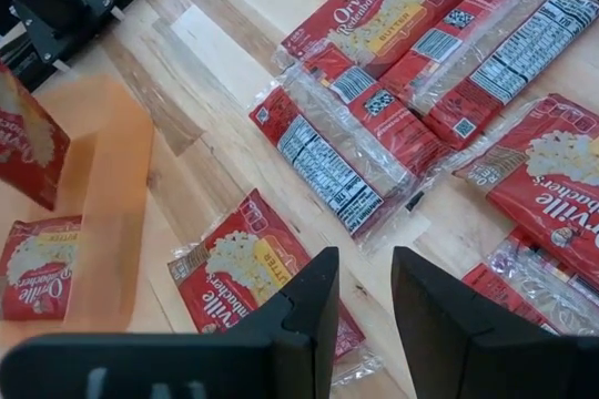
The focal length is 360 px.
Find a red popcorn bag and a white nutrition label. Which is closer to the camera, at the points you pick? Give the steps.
Red popcorn bag: pixel (21, 142), depth ≈ 33.1 cm
White nutrition label: pixel (531, 48), depth ≈ 27.9 cm
Compare the depths: 27.9 < 33.1
Closer: white nutrition label
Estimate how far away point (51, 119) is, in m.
0.37
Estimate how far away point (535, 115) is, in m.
0.26
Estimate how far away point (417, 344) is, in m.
0.08
